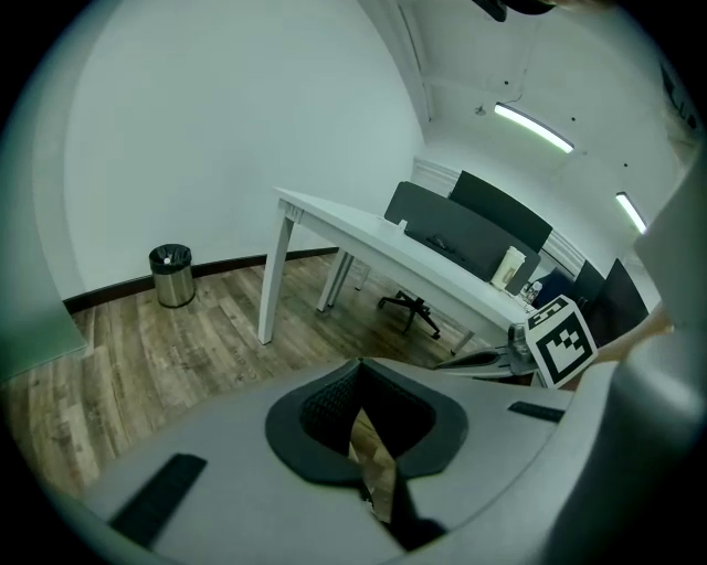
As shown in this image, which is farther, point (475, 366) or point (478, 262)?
point (478, 262)

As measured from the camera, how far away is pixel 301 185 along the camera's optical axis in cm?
126.4

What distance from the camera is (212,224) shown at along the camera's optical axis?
0.857 meters

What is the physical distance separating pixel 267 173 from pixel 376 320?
4.678 ft

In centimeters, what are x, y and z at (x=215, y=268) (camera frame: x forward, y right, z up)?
(102.1, -103.5, 8.9)

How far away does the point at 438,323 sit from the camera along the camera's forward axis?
5.888 feet

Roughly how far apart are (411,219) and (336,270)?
1.804 feet

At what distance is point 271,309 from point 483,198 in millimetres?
1227

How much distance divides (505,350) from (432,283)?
0.192 m

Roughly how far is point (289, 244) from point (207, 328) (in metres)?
1.096

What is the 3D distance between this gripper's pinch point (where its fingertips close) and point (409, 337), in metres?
1.431

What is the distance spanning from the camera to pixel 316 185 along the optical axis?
1.395 m

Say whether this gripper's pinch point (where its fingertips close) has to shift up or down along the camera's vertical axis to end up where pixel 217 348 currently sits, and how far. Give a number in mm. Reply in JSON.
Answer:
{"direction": "down", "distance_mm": 282}

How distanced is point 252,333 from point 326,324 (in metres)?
0.485

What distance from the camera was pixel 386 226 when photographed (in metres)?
0.687

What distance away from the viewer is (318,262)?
1921 mm

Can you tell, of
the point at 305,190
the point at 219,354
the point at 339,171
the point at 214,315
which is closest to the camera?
the point at 219,354

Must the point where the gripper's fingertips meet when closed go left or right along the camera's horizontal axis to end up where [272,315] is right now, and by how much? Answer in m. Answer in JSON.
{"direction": "left", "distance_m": 0.405}

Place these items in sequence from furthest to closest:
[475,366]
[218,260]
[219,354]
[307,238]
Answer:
[307,238] > [218,260] > [219,354] > [475,366]

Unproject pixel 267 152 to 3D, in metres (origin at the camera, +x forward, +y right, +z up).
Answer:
(0.874, -0.586, 0.855)

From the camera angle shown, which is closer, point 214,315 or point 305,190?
point 214,315

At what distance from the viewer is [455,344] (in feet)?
5.144

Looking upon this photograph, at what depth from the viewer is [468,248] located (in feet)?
2.382

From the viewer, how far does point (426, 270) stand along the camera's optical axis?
0.322 metres

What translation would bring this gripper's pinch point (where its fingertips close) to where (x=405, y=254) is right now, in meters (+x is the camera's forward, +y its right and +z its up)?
(0.225, 0.096, 0.108)

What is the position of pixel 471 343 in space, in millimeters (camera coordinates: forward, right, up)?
(1632, 1327, -730)

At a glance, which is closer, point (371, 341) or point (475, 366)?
point (475, 366)
